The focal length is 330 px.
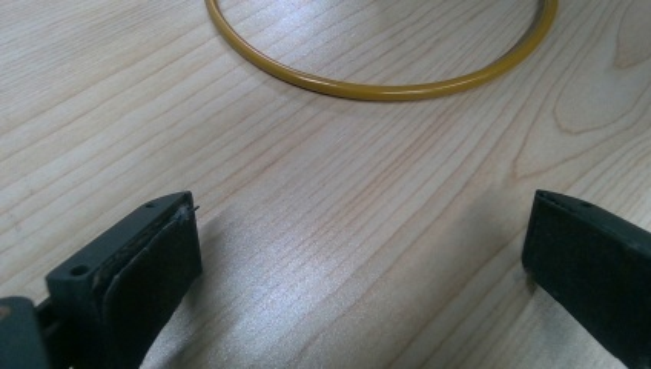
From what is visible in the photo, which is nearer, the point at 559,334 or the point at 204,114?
the point at 559,334

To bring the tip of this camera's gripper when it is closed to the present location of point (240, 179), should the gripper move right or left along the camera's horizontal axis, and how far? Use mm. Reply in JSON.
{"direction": "left", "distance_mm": 38}

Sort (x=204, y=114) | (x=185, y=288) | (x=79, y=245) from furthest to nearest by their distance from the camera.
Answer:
(x=204, y=114) → (x=79, y=245) → (x=185, y=288)

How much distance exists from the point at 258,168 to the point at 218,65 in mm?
50

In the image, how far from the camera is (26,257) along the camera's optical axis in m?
0.100

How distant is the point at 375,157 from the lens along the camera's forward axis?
0.370ft

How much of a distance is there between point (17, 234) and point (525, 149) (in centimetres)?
16.7

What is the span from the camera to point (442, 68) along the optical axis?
0.422ft

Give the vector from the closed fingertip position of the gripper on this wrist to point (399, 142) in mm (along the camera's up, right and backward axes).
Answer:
(22, 16, -2)

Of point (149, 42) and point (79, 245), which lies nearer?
point (79, 245)

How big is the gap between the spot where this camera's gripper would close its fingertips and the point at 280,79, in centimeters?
5.7

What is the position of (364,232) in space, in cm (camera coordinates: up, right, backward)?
(-1.5, 1.2, -10.2)

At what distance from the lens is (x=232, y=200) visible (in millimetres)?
107

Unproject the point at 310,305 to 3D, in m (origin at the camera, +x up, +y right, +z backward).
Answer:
(-0.034, -0.004, -0.093)

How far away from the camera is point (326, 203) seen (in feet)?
0.348

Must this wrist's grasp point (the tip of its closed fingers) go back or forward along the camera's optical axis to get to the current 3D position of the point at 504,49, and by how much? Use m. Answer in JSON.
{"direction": "forward", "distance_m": 0.019}

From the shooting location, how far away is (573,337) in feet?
0.290

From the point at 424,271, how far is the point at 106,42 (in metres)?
0.152

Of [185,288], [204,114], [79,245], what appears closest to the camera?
[185,288]

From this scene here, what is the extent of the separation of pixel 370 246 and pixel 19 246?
0.107 metres

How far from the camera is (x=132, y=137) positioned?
117 mm

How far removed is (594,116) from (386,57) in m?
0.078

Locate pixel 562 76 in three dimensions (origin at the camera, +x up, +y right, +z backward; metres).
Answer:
(0.041, 0.090, -0.126)

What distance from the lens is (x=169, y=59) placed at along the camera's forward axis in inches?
5.24

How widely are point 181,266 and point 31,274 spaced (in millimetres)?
57

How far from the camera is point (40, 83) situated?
12.8 cm
